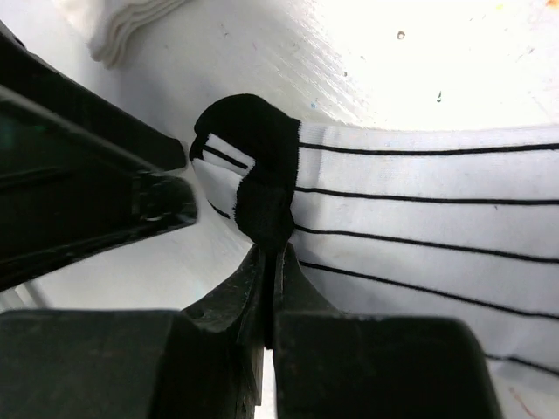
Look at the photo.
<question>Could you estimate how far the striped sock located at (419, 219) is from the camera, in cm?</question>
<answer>12.8</answer>
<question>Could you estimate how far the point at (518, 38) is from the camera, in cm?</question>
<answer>10.6</answer>
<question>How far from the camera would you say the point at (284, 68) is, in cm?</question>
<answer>14.2</answer>
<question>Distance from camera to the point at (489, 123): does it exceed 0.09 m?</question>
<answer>yes</answer>
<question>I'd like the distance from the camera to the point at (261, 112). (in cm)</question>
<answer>13.8</answer>
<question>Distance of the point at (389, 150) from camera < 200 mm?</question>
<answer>yes</answer>
